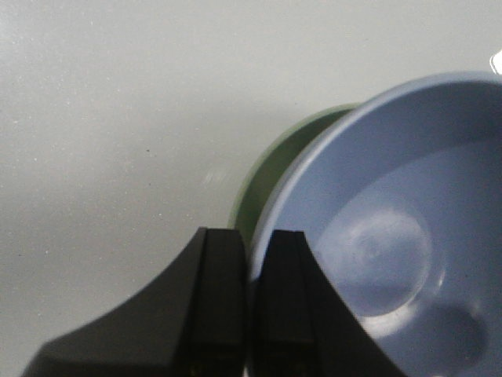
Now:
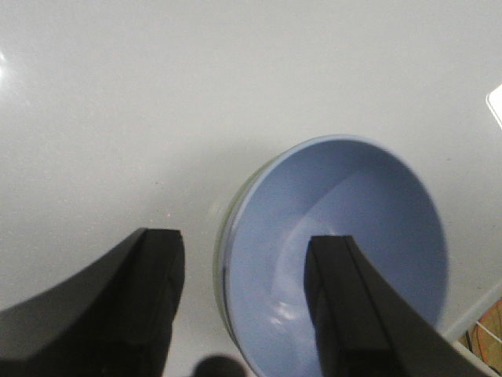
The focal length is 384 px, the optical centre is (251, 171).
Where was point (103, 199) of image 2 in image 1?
[86, 167]
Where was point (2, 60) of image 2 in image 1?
out of view
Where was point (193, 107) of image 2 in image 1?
[194, 58]
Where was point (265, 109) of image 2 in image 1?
[280, 62]
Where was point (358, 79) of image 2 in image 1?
[391, 28]
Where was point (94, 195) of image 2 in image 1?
[75, 163]
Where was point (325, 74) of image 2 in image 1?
[353, 20]
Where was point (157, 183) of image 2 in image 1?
[151, 149]
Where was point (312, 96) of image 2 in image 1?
[336, 48]
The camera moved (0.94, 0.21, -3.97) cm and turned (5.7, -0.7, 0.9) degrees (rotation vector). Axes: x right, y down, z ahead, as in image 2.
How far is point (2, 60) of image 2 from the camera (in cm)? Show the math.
In image 1: out of view, so can't triangulate
Depth by eye: about 24.1 cm
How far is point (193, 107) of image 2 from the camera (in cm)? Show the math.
In image 1: (194, 58)
Lens distortion: small
Corrected for the turn = (194, 58) rotated by (-5.7, 0.7, -0.9) degrees = (199, 99)
Parallax in y = 99 - 107 = -8 px, too small to triangulate
Depth by eye: about 26.1 cm
